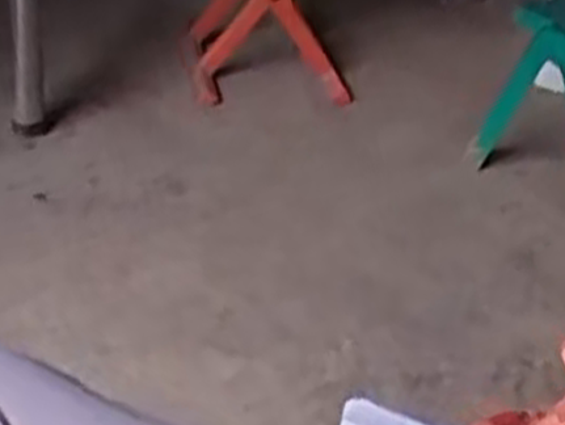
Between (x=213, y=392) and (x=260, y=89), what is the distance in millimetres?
686

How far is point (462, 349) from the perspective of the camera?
1.221m

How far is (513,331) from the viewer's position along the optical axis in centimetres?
124.5

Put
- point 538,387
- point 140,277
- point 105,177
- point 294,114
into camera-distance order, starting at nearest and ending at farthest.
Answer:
point 538,387, point 140,277, point 105,177, point 294,114

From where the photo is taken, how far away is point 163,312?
4.037 ft

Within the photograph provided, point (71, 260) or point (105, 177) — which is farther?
point (105, 177)

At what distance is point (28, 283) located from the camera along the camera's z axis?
125.8cm

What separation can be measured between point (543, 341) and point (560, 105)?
0.559 meters

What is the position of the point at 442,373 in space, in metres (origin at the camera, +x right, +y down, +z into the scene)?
(0.178, 0.178, 1.182)

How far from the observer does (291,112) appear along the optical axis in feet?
5.382

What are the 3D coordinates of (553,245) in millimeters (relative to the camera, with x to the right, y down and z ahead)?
(365, 44, 1412)

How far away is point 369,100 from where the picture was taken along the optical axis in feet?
5.546

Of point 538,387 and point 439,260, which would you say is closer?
point 538,387

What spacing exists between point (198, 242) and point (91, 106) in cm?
41.9

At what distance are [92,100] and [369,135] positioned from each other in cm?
45.4

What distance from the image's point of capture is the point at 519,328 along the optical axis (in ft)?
4.108

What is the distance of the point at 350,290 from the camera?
51.45 inches

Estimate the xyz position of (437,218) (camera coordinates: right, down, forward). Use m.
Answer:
(0.216, 0.008, 1.466)

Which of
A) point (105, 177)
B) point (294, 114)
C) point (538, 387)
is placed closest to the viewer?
point (538, 387)

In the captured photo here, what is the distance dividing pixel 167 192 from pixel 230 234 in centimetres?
11.1

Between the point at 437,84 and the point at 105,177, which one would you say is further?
the point at 437,84

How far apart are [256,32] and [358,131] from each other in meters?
0.260

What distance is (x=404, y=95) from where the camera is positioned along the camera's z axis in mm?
1714
